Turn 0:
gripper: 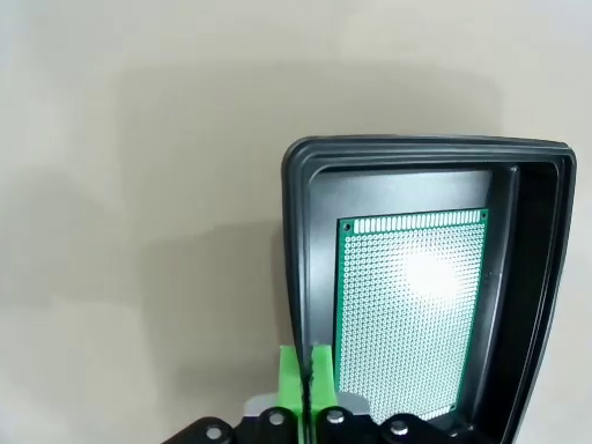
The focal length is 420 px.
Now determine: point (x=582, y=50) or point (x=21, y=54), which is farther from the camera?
point (x=582, y=50)
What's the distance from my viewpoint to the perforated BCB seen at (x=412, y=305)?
16 centimeters
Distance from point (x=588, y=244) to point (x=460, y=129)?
18 centimeters
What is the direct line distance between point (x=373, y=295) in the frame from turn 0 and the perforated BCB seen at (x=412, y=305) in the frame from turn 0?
2 centimeters
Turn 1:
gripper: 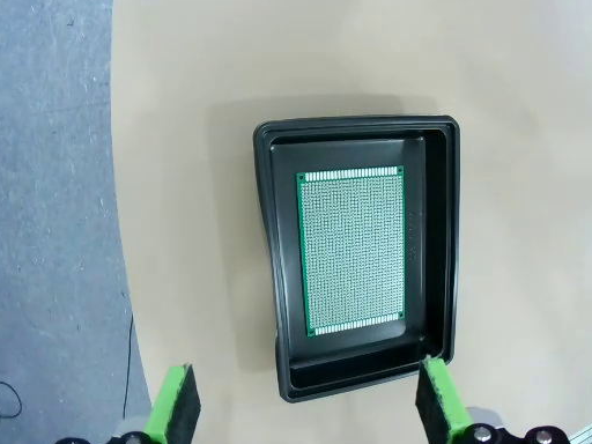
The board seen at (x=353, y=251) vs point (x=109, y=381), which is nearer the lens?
the board seen at (x=353, y=251)
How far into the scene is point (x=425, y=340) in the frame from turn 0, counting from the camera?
17 centimeters
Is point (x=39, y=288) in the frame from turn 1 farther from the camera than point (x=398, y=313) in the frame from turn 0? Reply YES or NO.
YES
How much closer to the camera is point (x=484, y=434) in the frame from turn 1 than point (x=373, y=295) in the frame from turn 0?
7 centimeters
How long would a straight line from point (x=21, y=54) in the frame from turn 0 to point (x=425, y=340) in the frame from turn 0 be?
21 centimeters
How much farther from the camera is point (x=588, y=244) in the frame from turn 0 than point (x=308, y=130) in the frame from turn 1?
4 centimeters
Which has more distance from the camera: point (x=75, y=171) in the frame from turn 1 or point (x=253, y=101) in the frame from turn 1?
point (x=75, y=171) in the frame from turn 1
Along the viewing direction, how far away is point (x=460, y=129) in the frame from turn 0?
21 centimeters
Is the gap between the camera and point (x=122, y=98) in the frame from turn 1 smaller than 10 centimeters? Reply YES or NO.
NO
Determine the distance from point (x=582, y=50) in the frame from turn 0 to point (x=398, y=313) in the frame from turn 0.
24 centimeters
